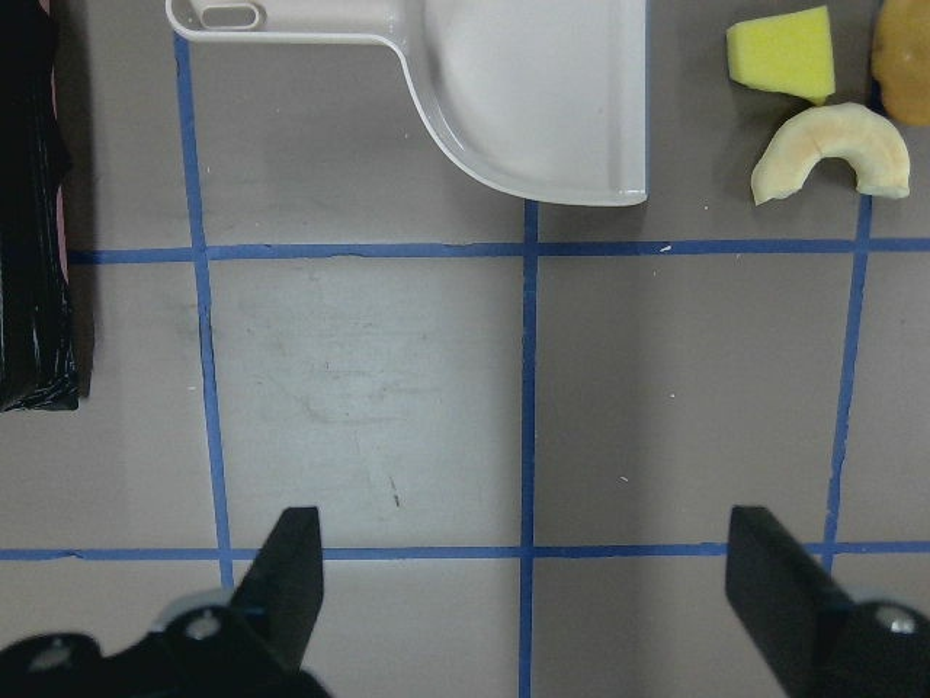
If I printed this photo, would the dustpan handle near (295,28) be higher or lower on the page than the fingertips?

higher

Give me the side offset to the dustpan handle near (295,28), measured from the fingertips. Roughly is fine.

left: 12 cm

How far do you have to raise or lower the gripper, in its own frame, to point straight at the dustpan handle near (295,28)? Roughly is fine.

up: 17 cm

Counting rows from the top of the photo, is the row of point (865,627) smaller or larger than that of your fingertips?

larger

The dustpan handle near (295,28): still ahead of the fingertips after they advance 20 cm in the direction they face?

yes

